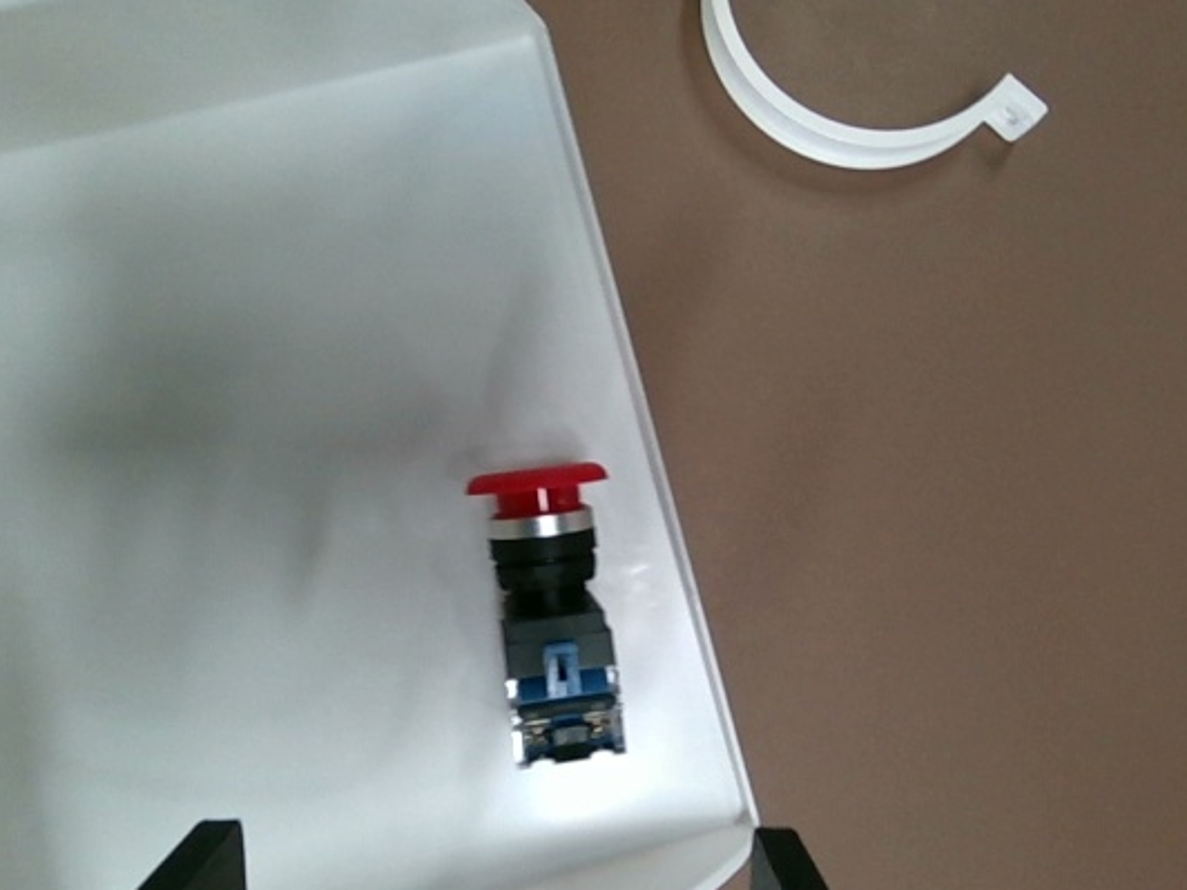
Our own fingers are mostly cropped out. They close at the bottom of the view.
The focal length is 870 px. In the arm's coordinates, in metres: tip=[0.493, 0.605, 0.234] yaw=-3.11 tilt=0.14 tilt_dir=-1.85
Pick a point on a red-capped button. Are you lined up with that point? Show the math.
Red-capped button: at (529, 491)
Going straight down, the gripper lands at: (510, 747)
Offset right in the image ≈ 0.007 m
Offset up in the image ≈ 0.073 m
Image right, in the arm's axes = (cos(yaw), sin(yaw)) = (cos(-3.11), sin(-3.11)) = (-1.000, -0.032)
Image up, in the arm's axes = (-sin(yaw), cos(yaw)) = (0.032, -1.000)
Move = offset right * image right + offset up * image up = 0.007 * (-1.000, -0.032) + 0.073 * (0.032, -1.000) = (-0.005, -0.073) m
New position = tip + move = (0.493, 0.605) + (-0.005, -0.073) = (0.488, 0.532) m
Length of the move = sqrt((-0.005)^2 + (-0.073)^2) = 0.073 m
Lined up (within 0.02 m)? 0.073 >= 0.02, so no
